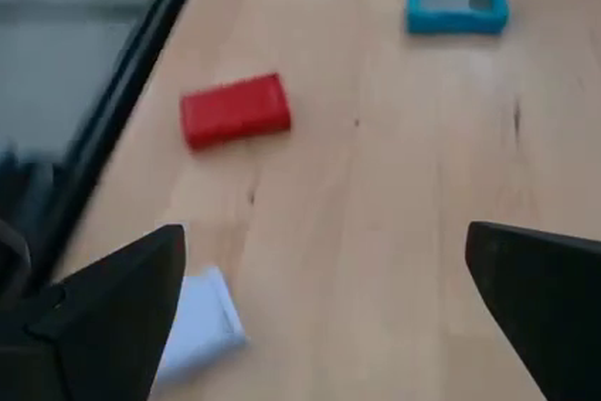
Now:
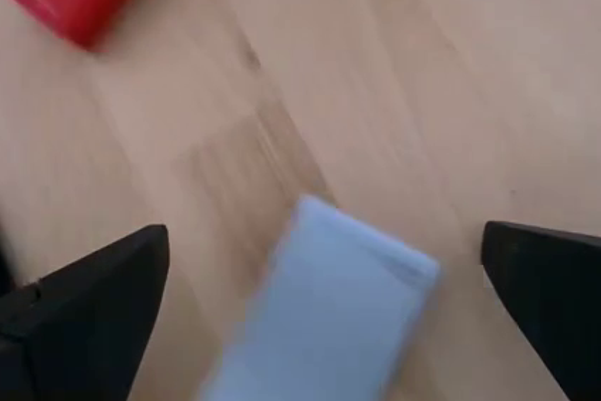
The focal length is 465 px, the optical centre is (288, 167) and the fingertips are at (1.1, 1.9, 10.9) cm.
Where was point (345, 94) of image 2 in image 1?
[277, 240]
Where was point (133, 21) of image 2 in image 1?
[219, 152]
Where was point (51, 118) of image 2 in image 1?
[153, 169]
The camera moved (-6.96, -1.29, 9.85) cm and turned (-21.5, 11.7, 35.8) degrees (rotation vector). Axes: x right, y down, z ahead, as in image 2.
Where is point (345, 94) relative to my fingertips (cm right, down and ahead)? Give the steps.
Match in image 1: (277, 240)
Lens distortion: small
With the camera's turn undone = (277, 240) rotated by (21.5, -11.7, -35.8) degrees = (177, 96)
Parallax in x = 177 - 345 = -168 px
Pixels from centre = 177 - 288 = -111 px
Depth = (focal length × move right - pixels from centre × move ahead) / parallax = (465 × (-6.96) - (-111) × 9.85) / (-168) = (-3236.4 - (-1093.35)) / (-168) = -2143.05 / (-168) = 12.8 cm
Right of the camera = (x - centre x) × depth / focal length = (345 - 288) × 12.8 / 465 = 1.6 cm
Down from the camera = (y - centre y) × depth / focal length = (94 - 167) × 12.8 / 465 = -2.0 cm
From the fingertips = (right, down, depth) - fingertips = (1.6, -2.0, 12.8) - (1.1, 1.9, 10.9) = (0.5, -3.9, 1.9) cm
Between the fingers? no
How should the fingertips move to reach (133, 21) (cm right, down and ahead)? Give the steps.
Match in image 1: (219, 152)
Lens distortion: small
With the camera's turn undone = (219, 152) rotated by (21.5, -11.7, -35.8) degrees = (62, 55)
Parallax in x = 62 - 133 = -71 px
Pixels from centre = 62 - 288 = -226 px
Depth = (focal length × move right - pixels from centre × move ahead) / parallax = (465 × (-6.96) - (-226) × 9.85) / (-71) = (-3236.4 - (-2226.1)) / (-71) = -1010.3 / (-71) = 14.2 cm
Right of the camera = (x - centre x) × depth / focal length = (133 - 288) × 14.2 / 465 = -4.7 cm
Down from the camera = (y - centre y) × depth / focal length = (21 - 167) × 14.2 / 465 = -4.5 cm
From the fingertips = (right, down, depth) - fingertips = (-4.7, -4.5, 14.2) - (1.1, 1.9, 10.9) = (-5.8, -6.4, 3.3) cm
Between the fingers? no
